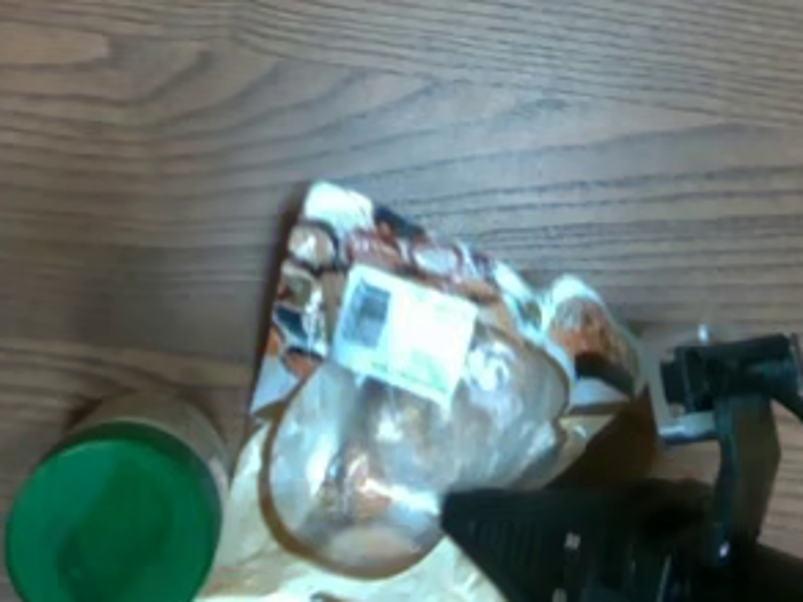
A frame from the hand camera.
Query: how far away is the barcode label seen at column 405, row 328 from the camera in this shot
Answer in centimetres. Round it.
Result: 36
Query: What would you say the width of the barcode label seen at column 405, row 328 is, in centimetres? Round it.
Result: 5
